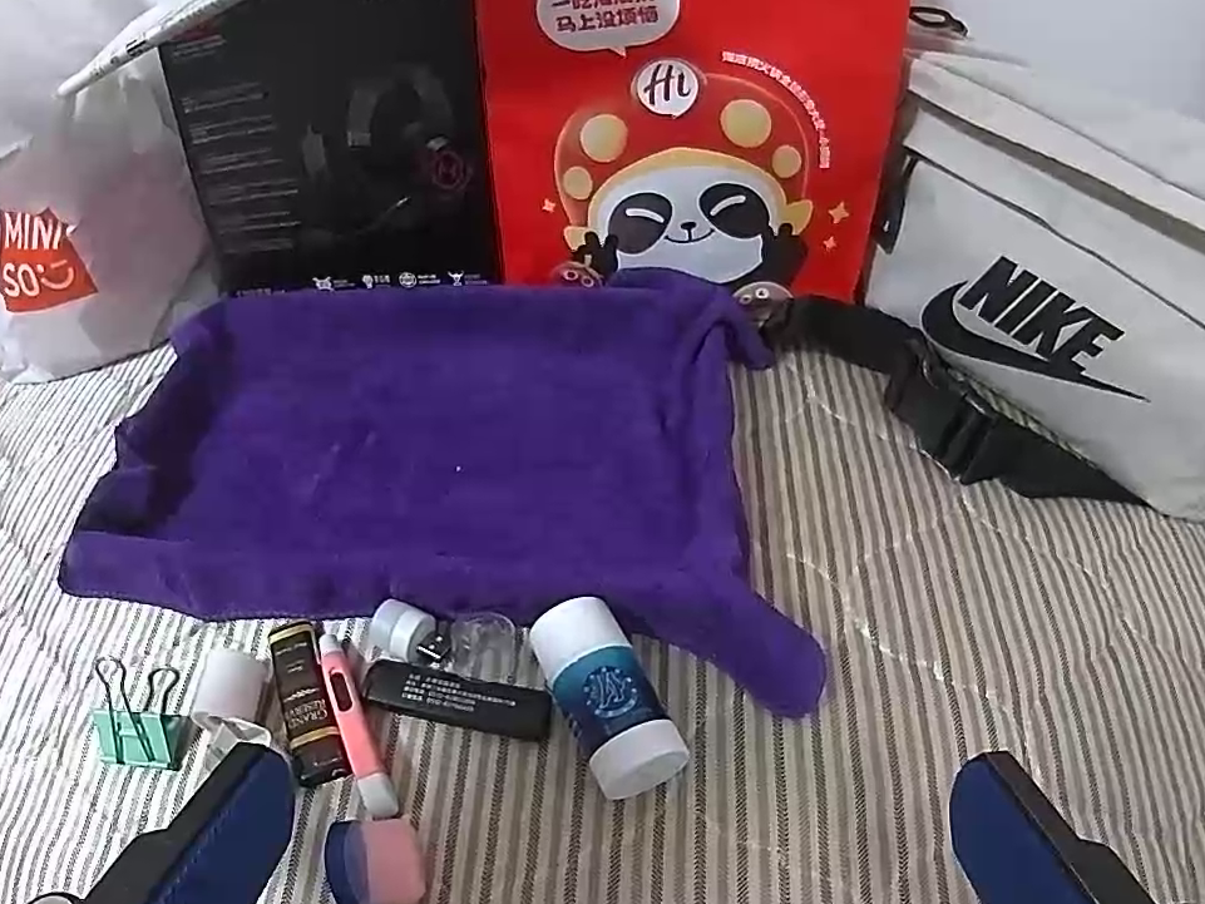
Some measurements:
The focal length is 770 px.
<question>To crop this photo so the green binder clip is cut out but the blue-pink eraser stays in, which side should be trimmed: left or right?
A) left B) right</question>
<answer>A</answer>
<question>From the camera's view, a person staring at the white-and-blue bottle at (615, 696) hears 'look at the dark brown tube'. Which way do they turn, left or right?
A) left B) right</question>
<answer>A</answer>
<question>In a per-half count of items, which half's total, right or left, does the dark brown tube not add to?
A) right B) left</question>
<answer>A</answer>
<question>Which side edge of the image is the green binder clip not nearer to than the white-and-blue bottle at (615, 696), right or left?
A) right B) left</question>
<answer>A</answer>
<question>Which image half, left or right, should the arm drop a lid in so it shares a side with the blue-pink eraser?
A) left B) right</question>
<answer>A</answer>
